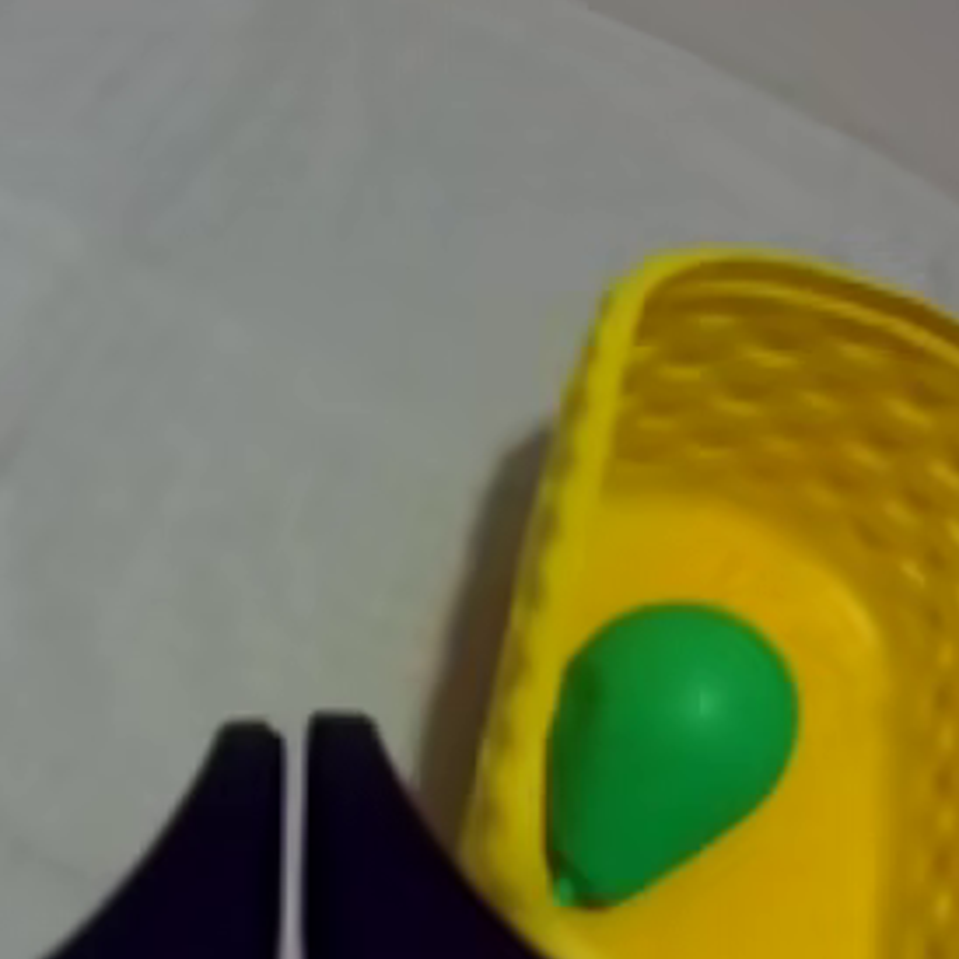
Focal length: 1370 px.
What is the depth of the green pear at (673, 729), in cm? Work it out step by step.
Real span ~ 6.8 cm
Edges: (673, 603), (673, 869)
Span in pixels = 869 - 603 = 266 px
Distance = focal length * real span / span in pixels = 1370 * 6.8 / 266 = 35.0 cm
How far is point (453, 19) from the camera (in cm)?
50.9
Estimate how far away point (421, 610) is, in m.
0.371
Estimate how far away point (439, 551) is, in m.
0.382
